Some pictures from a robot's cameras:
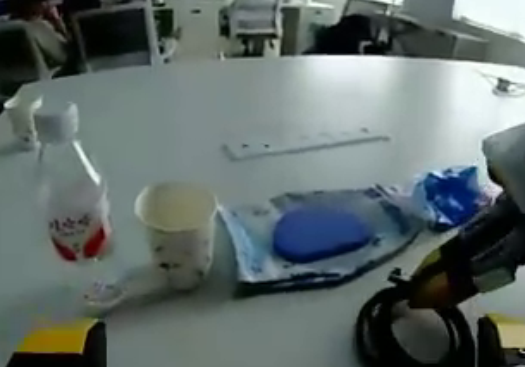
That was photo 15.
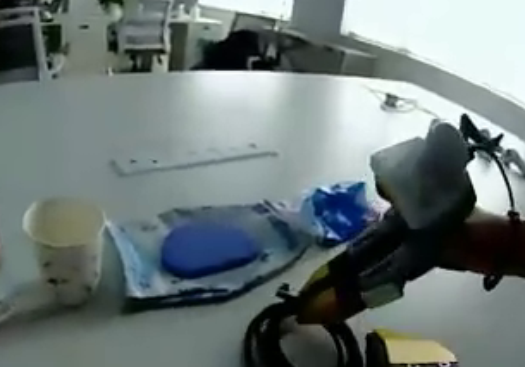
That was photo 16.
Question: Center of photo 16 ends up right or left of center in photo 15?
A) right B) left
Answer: A

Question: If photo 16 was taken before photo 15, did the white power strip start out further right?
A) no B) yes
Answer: A

